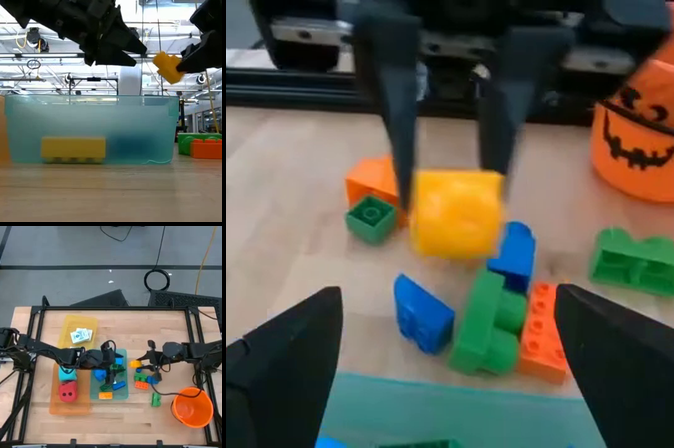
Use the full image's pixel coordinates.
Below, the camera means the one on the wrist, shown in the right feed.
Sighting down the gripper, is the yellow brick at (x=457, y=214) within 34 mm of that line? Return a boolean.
True
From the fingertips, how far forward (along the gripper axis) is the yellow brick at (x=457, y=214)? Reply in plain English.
To be level with the yellow brick at (x=457, y=214), the gripper must still advance 31 mm.
